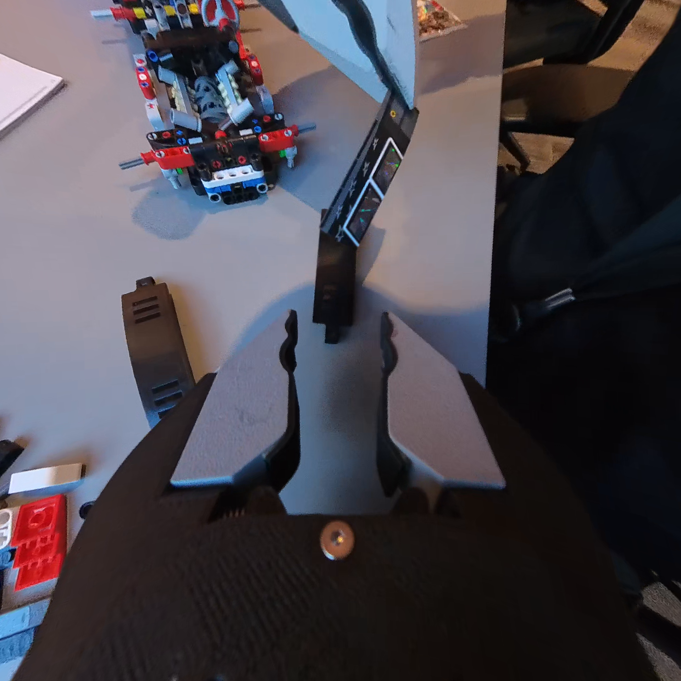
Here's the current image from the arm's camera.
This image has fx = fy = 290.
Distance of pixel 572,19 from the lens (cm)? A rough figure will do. 74cm
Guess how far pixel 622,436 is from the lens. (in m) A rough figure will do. 0.15m
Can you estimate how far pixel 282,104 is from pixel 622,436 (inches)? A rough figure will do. 13in
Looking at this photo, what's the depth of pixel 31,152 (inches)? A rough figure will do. 8in
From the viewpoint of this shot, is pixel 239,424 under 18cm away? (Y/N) Y
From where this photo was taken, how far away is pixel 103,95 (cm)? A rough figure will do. 22cm
